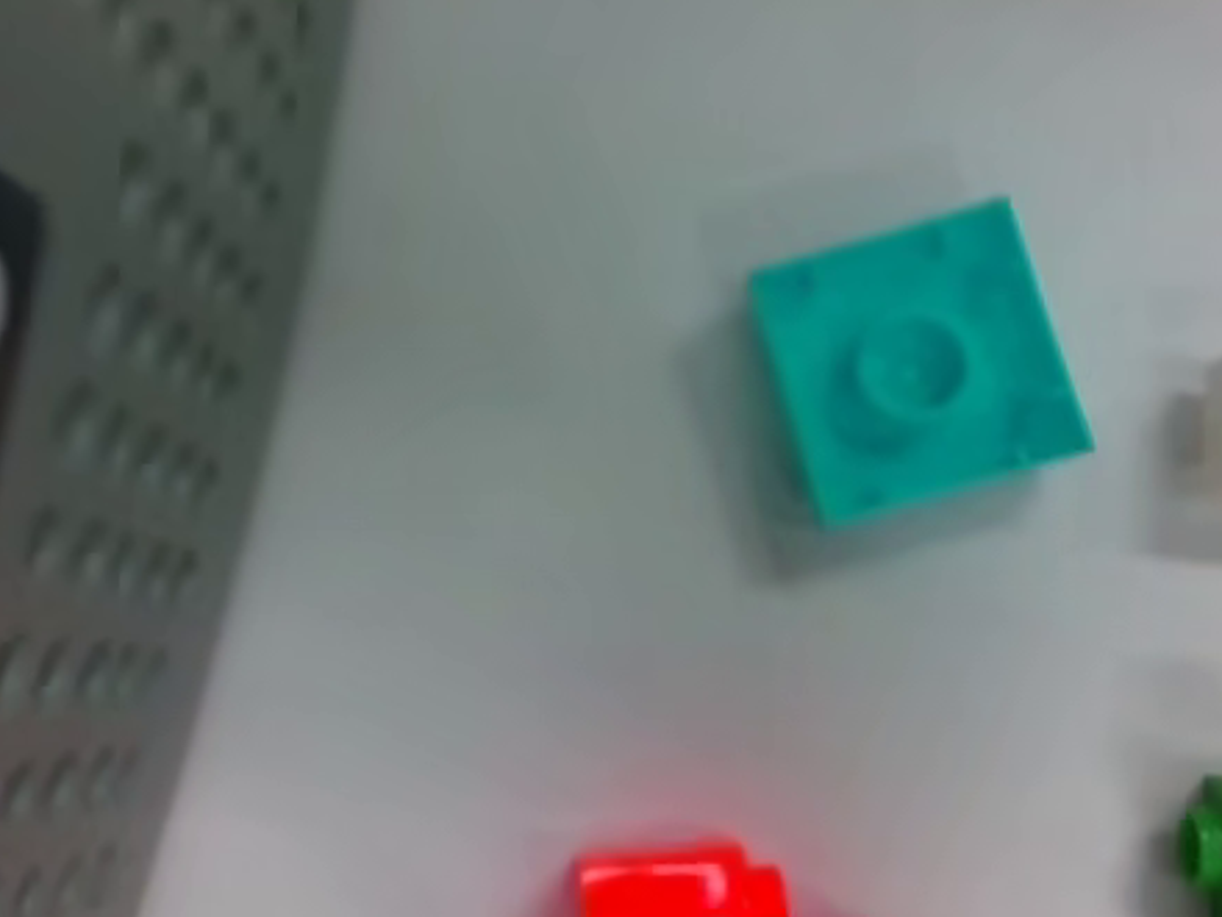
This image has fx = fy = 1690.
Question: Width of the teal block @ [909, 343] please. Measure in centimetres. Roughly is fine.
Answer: 3 centimetres wide.

